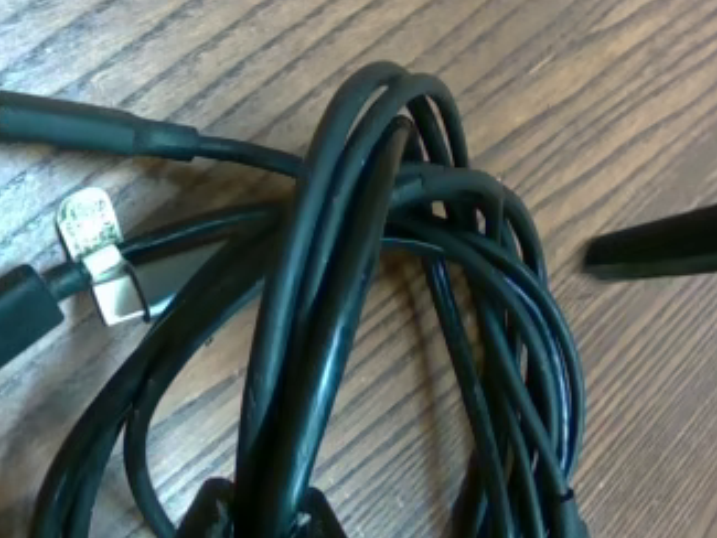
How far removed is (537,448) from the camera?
0.186m

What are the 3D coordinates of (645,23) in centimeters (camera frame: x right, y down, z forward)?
(9.0, -7.8, 23.8)

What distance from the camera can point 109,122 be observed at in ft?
0.408

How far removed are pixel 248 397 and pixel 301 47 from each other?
0.322 feet

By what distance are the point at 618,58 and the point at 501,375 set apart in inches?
4.40

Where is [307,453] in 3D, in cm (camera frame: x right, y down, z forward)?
(-0.6, 2.1, 8.1)

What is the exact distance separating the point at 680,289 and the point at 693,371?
0.029 m

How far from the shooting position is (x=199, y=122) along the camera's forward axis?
0.142 meters

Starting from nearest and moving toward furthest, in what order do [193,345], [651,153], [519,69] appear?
[193,345], [519,69], [651,153]

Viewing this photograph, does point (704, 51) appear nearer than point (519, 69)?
No

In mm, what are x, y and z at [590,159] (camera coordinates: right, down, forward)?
(67, -32, 220)

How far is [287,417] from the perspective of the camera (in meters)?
0.081

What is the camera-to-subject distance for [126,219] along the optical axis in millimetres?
132

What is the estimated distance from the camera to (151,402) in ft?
0.390

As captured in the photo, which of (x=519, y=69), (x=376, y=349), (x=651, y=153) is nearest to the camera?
(x=376, y=349)

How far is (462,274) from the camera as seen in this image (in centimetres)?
18.5

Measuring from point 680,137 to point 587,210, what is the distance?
0.056m

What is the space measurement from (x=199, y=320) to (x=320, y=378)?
0.150 feet

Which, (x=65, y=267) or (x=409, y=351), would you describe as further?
(x=409, y=351)

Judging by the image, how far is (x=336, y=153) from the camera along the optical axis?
0.301 ft

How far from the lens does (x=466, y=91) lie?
18.8cm

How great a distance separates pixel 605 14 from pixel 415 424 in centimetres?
13.8
